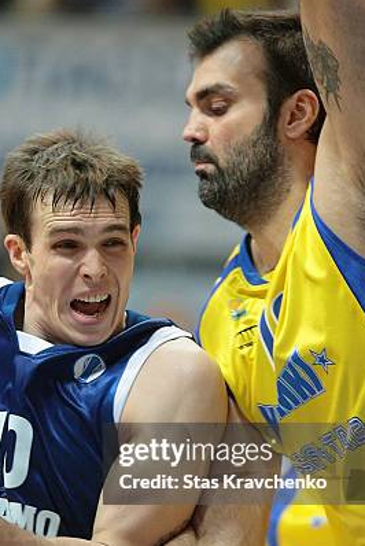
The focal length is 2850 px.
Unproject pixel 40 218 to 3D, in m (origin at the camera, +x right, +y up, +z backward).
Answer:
(-0.40, 0.15, -7.99)

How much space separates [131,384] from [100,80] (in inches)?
494

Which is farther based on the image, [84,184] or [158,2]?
[158,2]

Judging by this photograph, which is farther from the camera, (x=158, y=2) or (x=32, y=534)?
(x=158, y=2)

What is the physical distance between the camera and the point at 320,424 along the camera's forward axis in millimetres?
7980

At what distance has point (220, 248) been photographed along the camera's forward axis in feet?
64.2

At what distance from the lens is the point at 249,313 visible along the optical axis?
351 inches

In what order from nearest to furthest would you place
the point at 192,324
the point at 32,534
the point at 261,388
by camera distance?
the point at 32,534
the point at 261,388
the point at 192,324

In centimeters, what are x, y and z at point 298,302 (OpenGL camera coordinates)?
(32, -8, -781)

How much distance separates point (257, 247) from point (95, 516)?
68.8 inches

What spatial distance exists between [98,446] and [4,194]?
877mm

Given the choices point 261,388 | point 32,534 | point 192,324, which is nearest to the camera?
point 32,534

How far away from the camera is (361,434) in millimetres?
7824

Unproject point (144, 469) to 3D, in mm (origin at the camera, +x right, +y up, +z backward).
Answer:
(-100, -522, -7542)

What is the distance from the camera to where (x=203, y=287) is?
1942 centimetres

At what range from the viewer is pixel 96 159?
8123 millimetres

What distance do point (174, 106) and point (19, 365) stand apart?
462 inches

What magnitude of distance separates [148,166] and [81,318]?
11799 millimetres

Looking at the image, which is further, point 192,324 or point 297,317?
point 192,324

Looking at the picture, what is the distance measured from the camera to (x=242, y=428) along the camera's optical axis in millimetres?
8439

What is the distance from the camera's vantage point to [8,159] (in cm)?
836

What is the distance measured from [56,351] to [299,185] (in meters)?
1.36

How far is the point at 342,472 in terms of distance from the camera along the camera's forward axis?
26.6 ft
